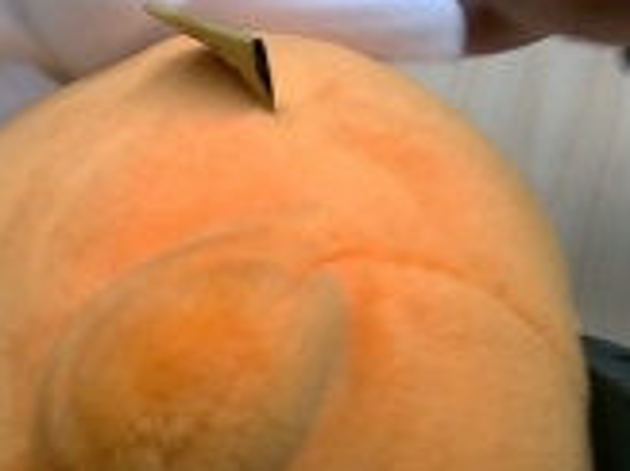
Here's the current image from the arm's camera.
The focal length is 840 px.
What's the distance to the point at 558,86 from the camera position? (Unit: millimeters)
Answer: 352mm.
Judge whether the point at 229,79 lies more than 50mm away from the camera.
Answer: Yes.
Compare the point at 500,306 with the point at 500,140: which one is closer to the camera?
Answer: The point at 500,306.
Which would the camera see as farther away: the point at 106,457 or the point at 589,218?
Answer: The point at 589,218.
How far away from the viewer does the point at 419,461 sit? (Unit: millimeters)
Answer: 71mm.
What is the true 3D distance from the point at 589,218 to the point at 106,457? (Unit: millimeters)
Answer: 237mm.
